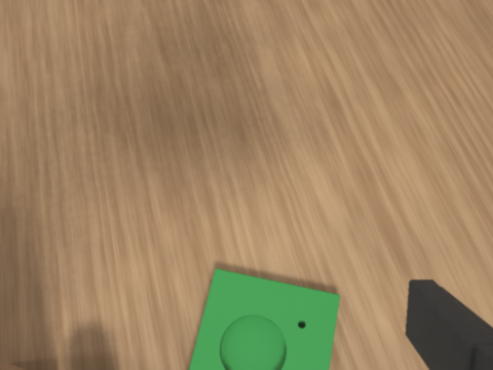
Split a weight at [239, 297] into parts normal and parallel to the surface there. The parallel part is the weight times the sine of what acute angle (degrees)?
Around 0°.
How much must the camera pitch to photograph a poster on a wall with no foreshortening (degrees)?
Around 64°.
